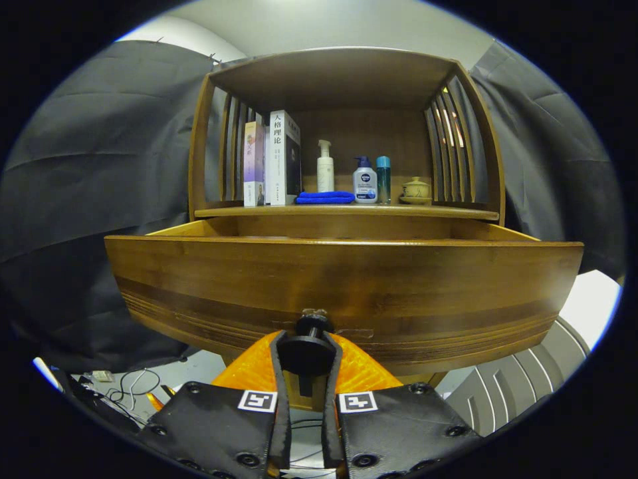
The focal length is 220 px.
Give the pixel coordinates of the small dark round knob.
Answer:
(309,342)

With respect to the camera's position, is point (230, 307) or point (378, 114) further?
point (378, 114)

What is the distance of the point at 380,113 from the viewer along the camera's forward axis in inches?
22.54

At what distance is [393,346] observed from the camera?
0.513 ft

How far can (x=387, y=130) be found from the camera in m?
0.581

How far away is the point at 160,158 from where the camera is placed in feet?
2.421

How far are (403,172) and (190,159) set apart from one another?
0.569 metres

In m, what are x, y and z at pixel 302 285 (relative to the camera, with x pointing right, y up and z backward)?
(-0.012, -0.038, -0.154)

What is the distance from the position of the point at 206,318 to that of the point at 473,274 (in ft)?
0.757

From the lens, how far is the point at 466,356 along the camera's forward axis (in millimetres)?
147

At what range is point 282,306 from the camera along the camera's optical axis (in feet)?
0.522

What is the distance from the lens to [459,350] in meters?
0.149

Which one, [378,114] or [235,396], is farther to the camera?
[378,114]

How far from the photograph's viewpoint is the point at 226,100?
409mm

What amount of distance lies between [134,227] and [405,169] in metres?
1.039

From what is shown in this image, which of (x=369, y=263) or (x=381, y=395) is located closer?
(x=381, y=395)

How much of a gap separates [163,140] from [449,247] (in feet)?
3.825

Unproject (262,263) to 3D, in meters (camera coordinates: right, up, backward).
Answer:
(-0.041, -0.020, -0.154)
